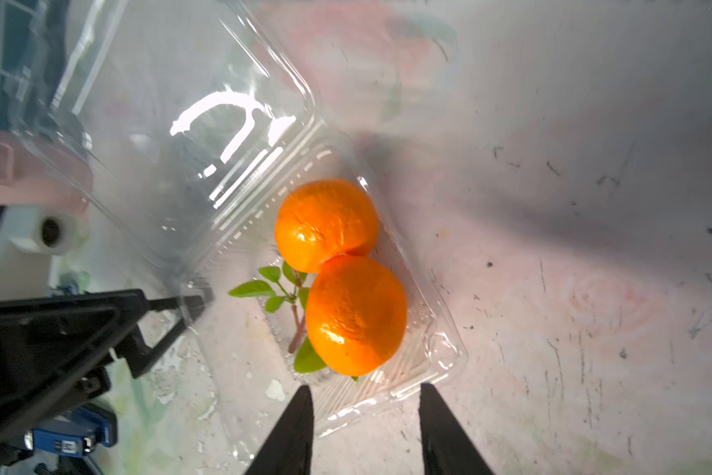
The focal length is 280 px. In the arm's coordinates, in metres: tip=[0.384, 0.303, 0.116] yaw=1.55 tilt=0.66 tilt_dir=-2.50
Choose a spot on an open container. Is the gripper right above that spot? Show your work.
Open container: at (441, 350)
Spot straight below the gripper: (423, 324)
Error right in the picture ≈ 0.011 m
Error up in the picture ≈ -0.014 m
Picture right, in the arm's axes = (cos(yaw), sin(yaw)) = (cos(1.55), sin(1.55)) = (0.021, 1.000)
Picture up, in the arm's axes = (-sin(yaw), cos(yaw)) = (-1.000, 0.021)
Move = error right * picture right + error up * picture up = 0.011 * (0.021, 1.000) + (-0.014) * (-1.000, 0.021) = (0.014, 0.011) m
Target = tip + move = (0.384, 0.303) + (0.014, 0.011) = (0.398, 0.314) m
Length of the move = sqrt(0.014^2 + 0.011^2) = 0.018 m
Lined up (within 0.02 m)? 0.018 < 0.02, so yes
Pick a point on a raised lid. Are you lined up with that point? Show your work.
Raised lid: at (200, 113)
Spot straight below the gripper: (423, 324)
Error right in the picture ≈ -0.225 m
Error up in the picture ≈ 0.176 m
Picture right, in the arm's axes = (cos(yaw), sin(yaw)) = (cos(1.55), sin(1.55)) = (0.021, 1.000)
Picture up, in the arm's axes = (-sin(yaw), cos(yaw)) = (-1.000, 0.021)
Move = error right * picture right + error up * picture up = -0.225 * (0.021, 1.000) + 0.176 * (-1.000, 0.021) = (-0.181, -0.221) m
Target = tip + move = (0.384, 0.303) + (-0.181, -0.221) = (0.203, 0.082) m
Length of the move = sqrt((-0.181)^2 + (-0.221)^2) = 0.286 m
Lined up (within 0.02 m)? 0.286 >= 0.02, so no
